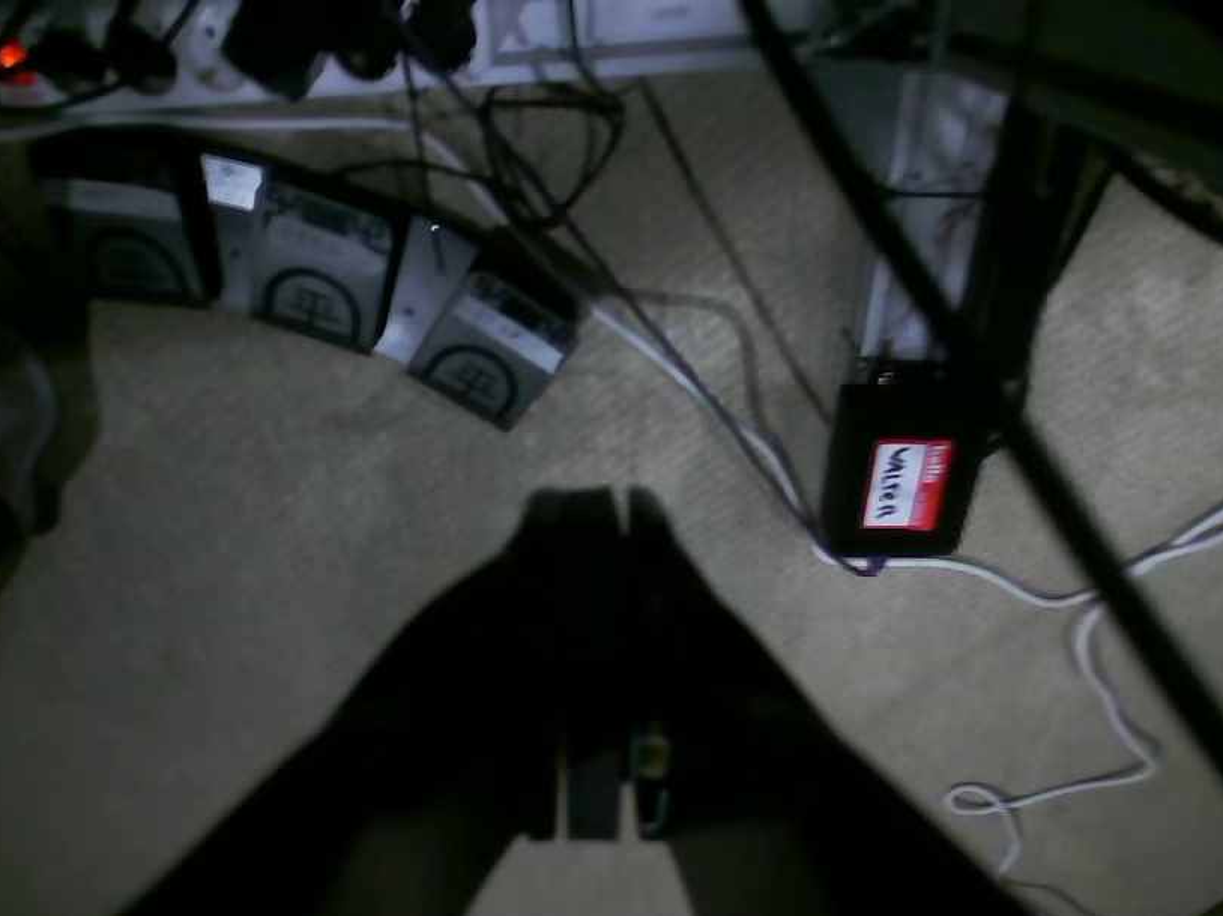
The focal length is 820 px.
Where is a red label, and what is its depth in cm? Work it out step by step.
Position in the image: (900, 476)
Edge pixels: (897, 529), (914, 439)
Apparent size = sqrt((914 - 897)^2 + (529 - 439)^2) = 92 px
Real size: about 6.8 cm
Distance = focal length * real size / apparent size = 820 * 6.8 / 92 = 60.6 cm
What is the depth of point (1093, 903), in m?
1.07
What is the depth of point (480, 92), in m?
0.51
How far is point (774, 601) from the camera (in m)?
0.79
